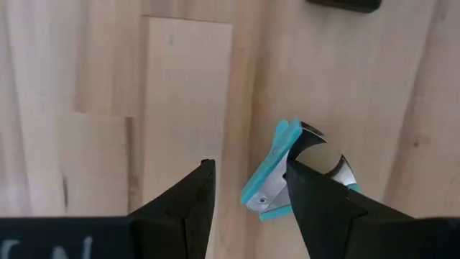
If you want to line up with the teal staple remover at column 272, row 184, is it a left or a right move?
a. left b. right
b. right
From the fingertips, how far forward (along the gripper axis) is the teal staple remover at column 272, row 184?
6 millimetres
